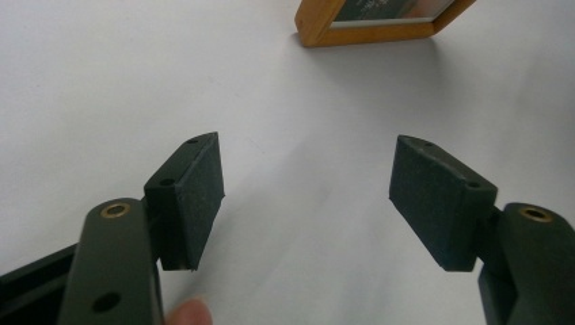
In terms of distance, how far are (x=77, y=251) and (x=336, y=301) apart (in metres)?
0.09

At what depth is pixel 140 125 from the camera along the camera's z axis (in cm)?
13.5

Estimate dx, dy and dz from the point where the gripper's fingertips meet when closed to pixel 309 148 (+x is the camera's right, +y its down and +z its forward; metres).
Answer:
(0.007, -0.003, 0.044)

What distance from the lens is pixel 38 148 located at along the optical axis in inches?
4.70

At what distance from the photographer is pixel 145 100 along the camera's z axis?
0.469ft

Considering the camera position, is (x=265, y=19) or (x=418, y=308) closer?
(x=418, y=308)

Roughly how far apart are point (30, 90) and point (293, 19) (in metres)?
0.15

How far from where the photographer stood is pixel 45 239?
10.4 cm

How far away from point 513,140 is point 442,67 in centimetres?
7.0

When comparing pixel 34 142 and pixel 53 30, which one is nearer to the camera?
pixel 34 142

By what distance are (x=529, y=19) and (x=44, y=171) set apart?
0.41 metres

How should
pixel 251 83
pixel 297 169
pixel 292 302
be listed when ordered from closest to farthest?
pixel 292 302 < pixel 297 169 < pixel 251 83

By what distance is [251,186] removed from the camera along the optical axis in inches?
5.25

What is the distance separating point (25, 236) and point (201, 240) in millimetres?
69

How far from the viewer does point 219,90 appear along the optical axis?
0.515ft

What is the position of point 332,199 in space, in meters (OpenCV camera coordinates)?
(0.021, 0.018, 0.140)

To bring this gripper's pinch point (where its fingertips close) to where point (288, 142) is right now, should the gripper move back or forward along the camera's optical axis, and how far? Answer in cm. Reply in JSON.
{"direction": "forward", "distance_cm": 4.2}

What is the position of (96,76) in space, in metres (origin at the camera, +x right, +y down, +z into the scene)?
(-0.094, -0.042, 0.143)

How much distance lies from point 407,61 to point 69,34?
0.680 feet

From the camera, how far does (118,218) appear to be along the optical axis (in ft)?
0.23

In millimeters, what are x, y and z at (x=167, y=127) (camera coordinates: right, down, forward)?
(-57, -16, 138)

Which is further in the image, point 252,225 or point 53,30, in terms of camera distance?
point 53,30

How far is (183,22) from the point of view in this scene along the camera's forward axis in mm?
176

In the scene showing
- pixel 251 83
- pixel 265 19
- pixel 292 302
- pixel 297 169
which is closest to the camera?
pixel 292 302

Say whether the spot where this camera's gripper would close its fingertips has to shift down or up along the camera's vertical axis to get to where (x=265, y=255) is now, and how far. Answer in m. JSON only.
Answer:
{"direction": "down", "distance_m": 0.042}

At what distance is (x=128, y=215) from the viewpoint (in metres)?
0.07

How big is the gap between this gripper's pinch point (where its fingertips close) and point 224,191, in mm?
39
